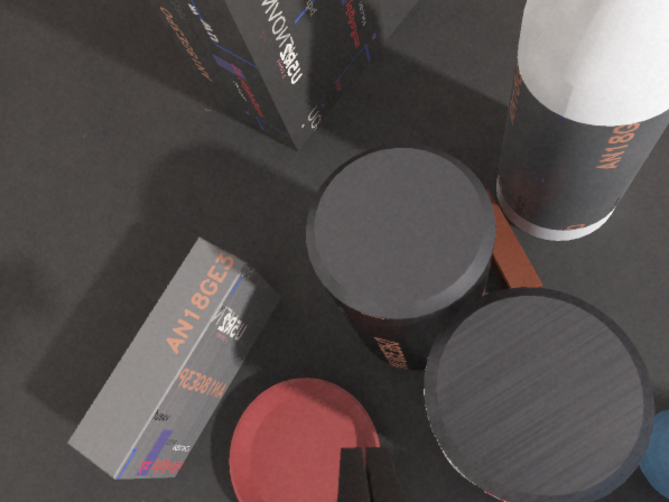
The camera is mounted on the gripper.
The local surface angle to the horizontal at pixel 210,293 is 0°.
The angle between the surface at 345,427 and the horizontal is 0°.
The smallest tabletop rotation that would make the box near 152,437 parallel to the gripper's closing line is 58°.
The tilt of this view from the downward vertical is 22°.
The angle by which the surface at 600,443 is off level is 0°.
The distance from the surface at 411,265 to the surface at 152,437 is 151 millimeters.
